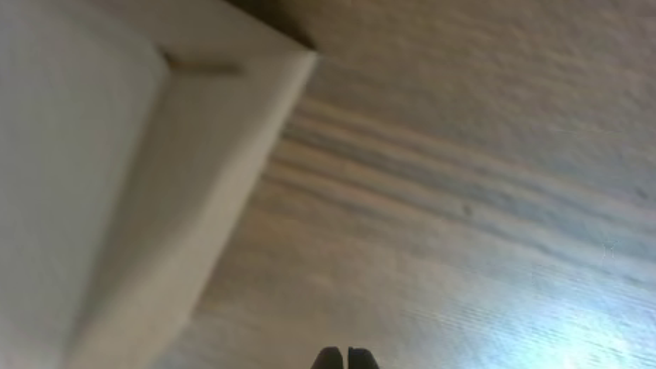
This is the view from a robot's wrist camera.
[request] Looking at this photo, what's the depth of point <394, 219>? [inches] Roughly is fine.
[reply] 7 in
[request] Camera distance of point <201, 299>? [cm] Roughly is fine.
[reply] 21 cm
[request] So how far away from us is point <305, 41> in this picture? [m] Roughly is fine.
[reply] 0.17 m
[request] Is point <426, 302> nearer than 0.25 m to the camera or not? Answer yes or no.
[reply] Yes
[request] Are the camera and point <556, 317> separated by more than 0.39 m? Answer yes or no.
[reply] No
